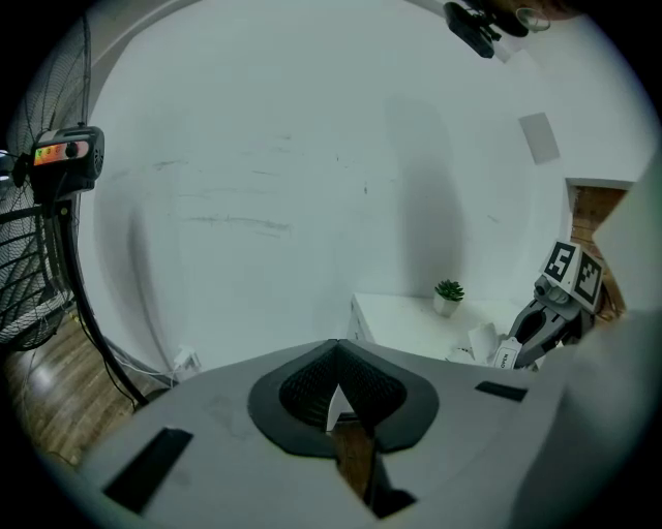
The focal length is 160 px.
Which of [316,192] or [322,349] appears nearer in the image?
[322,349]

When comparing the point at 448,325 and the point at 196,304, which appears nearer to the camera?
the point at 448,325

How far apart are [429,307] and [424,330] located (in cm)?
12.2

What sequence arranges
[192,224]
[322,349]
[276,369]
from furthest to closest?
[192,224] → [322,349] → [276,369]

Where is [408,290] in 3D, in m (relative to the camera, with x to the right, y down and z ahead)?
(0.208, 0.071, 0.405)

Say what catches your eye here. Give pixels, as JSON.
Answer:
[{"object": "pack", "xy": [486, 346]}]

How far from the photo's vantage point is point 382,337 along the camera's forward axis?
0.238 meters

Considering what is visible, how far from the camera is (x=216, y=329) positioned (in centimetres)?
38.0

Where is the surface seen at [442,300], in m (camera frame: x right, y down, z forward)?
(0.259, 0.084, 0.323)

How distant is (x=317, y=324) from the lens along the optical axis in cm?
40.2

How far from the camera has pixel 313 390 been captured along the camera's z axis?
0.226 ft

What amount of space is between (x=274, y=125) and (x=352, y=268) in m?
0.380

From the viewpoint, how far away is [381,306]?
34.2cm

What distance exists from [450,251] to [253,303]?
0.560 metres

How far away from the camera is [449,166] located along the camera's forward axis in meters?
0.324

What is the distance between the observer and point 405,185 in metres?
0.332

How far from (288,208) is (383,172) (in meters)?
0.232

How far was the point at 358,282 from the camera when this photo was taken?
38.3cm
